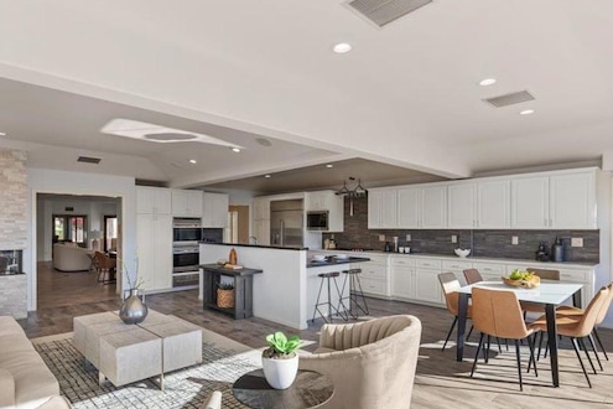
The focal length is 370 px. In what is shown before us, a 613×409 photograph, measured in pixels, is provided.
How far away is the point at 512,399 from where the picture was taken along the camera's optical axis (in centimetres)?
313

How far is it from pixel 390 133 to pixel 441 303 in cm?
337

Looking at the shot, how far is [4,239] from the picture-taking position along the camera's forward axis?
5.45 m

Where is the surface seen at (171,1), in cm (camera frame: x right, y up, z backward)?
(-83, 123, -229)

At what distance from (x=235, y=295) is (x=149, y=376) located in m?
2.56

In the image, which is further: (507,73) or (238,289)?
(238,289)

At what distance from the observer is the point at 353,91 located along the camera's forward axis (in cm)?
390

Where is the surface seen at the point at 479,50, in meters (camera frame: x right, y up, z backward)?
(1.32, 1.17, -3.03)

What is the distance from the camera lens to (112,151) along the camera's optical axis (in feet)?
22.1

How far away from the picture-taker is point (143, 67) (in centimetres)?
258

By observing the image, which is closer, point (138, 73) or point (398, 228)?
point (138, 73)

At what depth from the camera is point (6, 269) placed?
552 centimetres

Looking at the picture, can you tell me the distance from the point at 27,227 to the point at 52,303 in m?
1.54

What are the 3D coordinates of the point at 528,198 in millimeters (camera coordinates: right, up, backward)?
(3459, 71, -6124)

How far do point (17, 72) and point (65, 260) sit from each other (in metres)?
10.8

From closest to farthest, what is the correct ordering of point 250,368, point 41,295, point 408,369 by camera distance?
point 408,369 < point 250,368 < point 41,295

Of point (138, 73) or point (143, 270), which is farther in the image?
point (143, 270)

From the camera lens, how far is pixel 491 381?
3.51 meters

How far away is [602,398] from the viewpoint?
10.5 ft

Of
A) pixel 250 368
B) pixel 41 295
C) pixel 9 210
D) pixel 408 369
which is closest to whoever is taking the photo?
pixel 408 369

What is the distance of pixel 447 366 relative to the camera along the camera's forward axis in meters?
3.88

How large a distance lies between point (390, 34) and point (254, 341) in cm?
366

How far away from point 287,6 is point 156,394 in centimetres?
314
